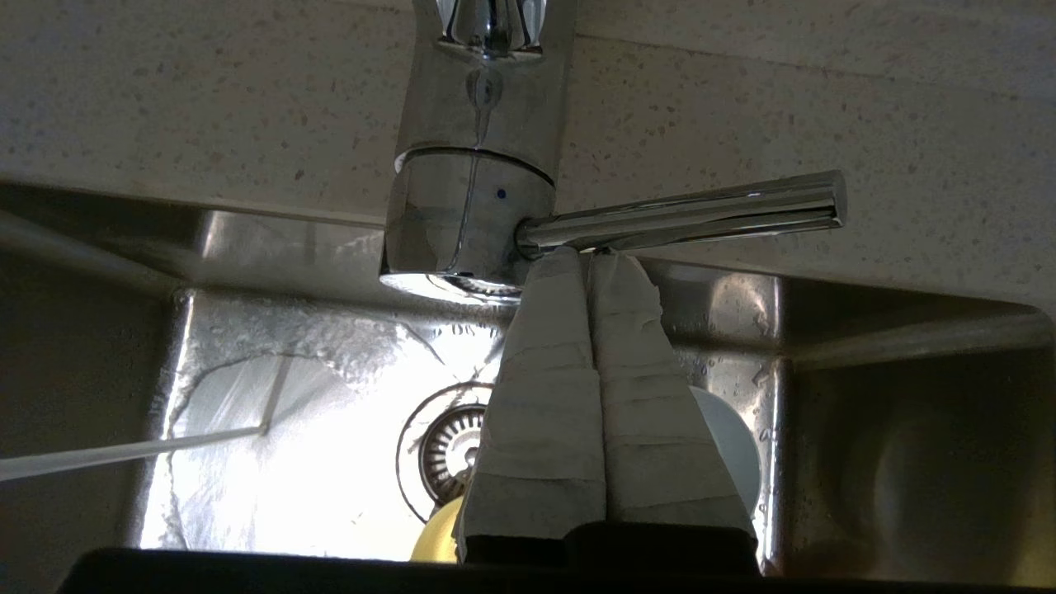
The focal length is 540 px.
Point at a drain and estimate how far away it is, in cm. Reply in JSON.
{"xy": [445, 452], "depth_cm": 39.2}
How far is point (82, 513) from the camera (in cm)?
34.3
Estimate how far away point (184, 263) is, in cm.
33.0
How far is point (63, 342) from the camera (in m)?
0.316
